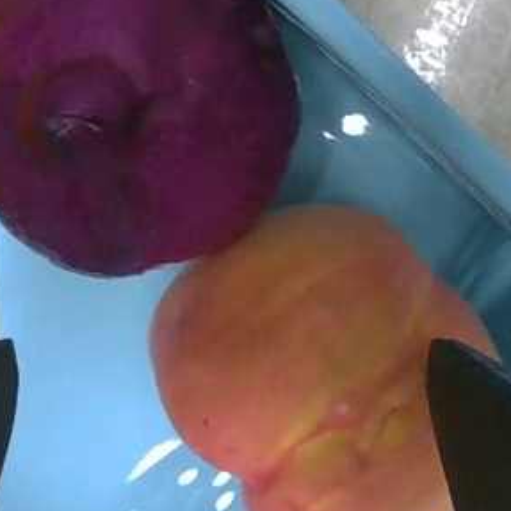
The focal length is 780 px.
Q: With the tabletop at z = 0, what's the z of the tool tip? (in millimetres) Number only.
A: 69
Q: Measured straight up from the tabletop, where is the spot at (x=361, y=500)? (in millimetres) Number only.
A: 73
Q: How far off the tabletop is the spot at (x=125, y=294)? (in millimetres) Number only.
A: 0
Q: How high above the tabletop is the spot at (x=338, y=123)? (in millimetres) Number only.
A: 0
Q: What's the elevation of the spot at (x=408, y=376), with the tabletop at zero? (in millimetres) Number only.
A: 65
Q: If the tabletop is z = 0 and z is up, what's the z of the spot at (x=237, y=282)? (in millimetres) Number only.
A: 49
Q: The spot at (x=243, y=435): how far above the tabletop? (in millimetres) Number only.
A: 65
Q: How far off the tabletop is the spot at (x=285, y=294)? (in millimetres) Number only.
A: 55
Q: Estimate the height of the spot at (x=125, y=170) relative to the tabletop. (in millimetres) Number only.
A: 63
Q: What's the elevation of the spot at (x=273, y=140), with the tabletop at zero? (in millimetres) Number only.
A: 47
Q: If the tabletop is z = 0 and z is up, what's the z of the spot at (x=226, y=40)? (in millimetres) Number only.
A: 49
